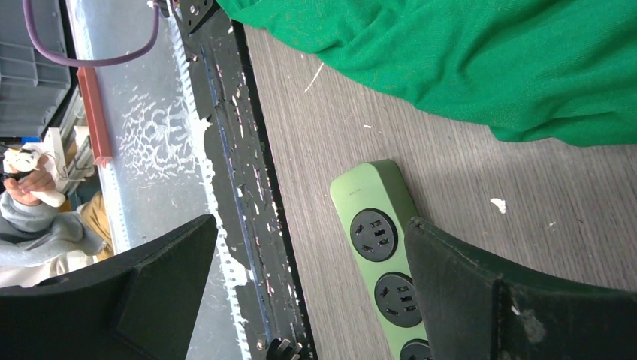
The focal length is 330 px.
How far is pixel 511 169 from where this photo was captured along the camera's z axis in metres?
0.186

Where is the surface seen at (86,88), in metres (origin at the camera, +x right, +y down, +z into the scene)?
(-0.465, -0.194, 0.655)

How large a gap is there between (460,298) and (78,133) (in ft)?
3.013

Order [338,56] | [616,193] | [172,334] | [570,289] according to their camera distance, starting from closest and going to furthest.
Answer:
[570,289], [172,334], [616,193], [338,56]

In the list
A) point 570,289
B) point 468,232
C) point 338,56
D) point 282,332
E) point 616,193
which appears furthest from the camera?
point 282,332

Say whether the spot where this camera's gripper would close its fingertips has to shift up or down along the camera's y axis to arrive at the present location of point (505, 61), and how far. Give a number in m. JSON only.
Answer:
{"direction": "up", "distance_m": 0.075}

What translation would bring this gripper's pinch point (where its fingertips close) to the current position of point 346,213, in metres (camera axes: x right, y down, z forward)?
(0.026, 0.003, 0.084)

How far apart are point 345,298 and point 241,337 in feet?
0.615

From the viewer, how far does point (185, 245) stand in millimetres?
116

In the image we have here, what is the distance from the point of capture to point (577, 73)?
12.7 cm

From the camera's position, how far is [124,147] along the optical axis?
60.1cm

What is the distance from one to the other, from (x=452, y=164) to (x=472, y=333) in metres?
0.142

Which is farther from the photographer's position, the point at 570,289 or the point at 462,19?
the point at 462,19

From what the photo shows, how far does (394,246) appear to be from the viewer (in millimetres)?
209

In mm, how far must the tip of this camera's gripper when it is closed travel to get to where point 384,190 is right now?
80

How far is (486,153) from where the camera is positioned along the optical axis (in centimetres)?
19.4

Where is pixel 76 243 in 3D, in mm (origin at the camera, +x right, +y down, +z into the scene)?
(-718, 179, 969)

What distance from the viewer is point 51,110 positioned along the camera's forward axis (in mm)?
937

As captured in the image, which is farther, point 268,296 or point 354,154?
point 268,296

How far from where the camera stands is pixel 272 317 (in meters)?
0.355

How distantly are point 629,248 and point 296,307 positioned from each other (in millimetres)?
259

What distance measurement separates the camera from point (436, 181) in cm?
21.6

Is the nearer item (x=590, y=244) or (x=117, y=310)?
(x=117, y=310)

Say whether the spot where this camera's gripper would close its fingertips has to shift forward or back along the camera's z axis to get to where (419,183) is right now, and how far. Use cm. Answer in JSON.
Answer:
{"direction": "forward", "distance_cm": 7.6}

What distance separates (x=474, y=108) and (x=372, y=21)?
0.093 metres

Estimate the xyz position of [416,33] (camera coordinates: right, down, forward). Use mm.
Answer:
(59, -87, 186)

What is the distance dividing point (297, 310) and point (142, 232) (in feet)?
1.303
